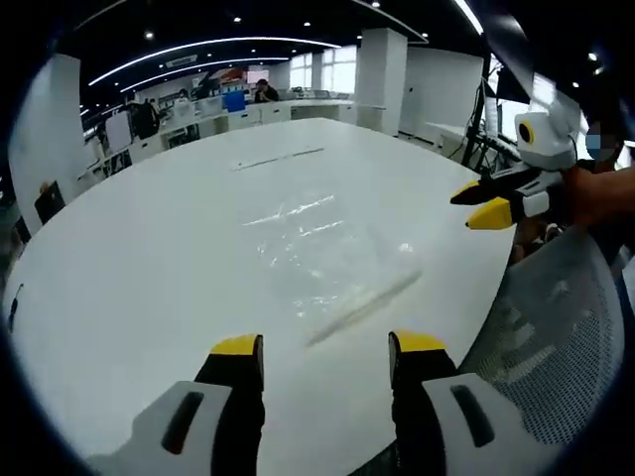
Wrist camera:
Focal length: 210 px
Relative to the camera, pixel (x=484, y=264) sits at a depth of 26.3 centimeters.
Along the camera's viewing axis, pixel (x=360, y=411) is 13.2 centimeters out.
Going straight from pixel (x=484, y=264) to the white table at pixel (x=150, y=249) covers 55.3 centimeters.
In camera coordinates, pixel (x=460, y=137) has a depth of 157.0 centimeters.
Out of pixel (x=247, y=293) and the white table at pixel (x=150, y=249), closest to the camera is pixel (x=247, y=293).
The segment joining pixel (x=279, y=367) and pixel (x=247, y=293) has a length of 9.5 centimeters.
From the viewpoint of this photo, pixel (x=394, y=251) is 28.4 centimeters away.
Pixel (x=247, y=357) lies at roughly 8.1 centimeters from the camera.
